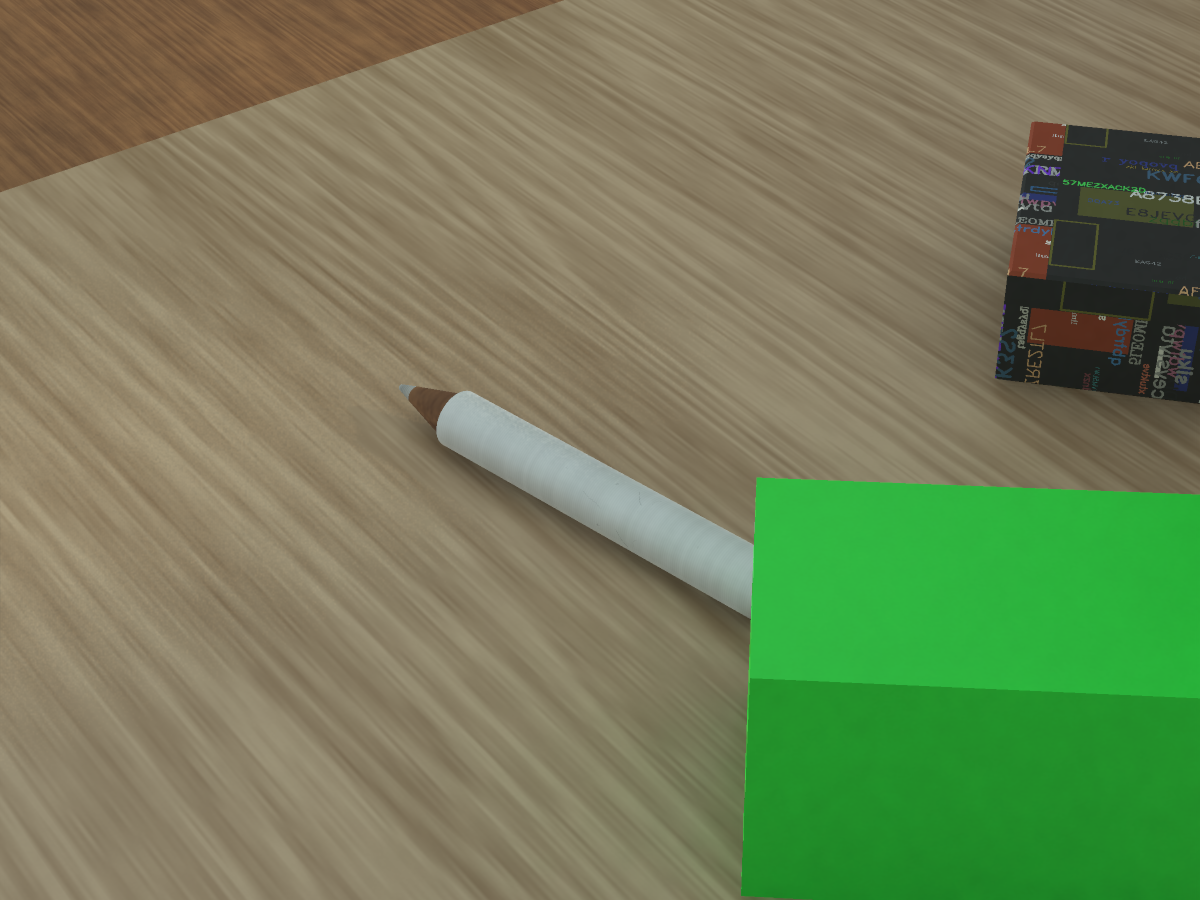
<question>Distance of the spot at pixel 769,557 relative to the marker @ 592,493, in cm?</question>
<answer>Going straight from the marker @ 592,493 to the spot at pixel 769,557 covers 8.5 cm.</answer>
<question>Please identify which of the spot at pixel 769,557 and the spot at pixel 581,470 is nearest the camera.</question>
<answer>The nearer to the camera, of the spot at pixel 769,557 and the spot at pixel 581,470, is the spot at pixel 769,557.</answer>
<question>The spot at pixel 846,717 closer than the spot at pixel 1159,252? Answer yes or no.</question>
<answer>Yes</answer>
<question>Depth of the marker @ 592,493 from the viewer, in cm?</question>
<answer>From the lens, the marker @ 592,493 is about 44.8 cm away.</answer>
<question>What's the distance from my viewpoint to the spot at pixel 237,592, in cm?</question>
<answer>From where the picture was taken, the spot at pixel 237,592 is about 44.2 cm away.</answer>
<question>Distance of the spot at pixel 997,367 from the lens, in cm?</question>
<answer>The camera is separated from the spot at pixel 997,367 by 49.4 cm.</answer>
